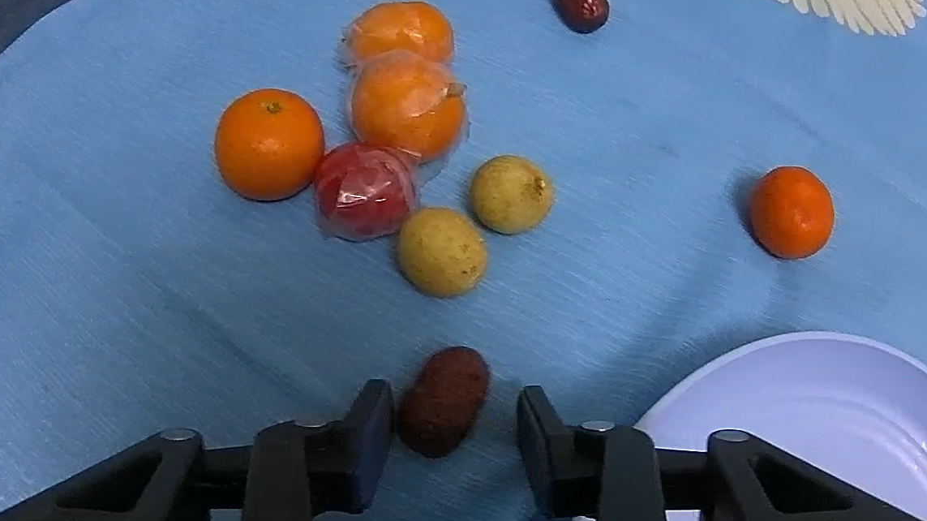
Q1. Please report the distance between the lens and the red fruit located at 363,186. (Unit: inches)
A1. About 7.2in from the camera.

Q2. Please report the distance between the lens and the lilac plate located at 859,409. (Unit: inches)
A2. About 6.8in from the camera.

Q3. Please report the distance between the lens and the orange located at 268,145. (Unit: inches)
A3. About 7.2in from the camera.

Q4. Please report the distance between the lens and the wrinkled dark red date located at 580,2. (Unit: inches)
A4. About 10.2in from the camera.

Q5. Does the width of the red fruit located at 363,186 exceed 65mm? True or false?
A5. False

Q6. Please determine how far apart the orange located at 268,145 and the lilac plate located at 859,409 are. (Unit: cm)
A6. roughly 21.8cm

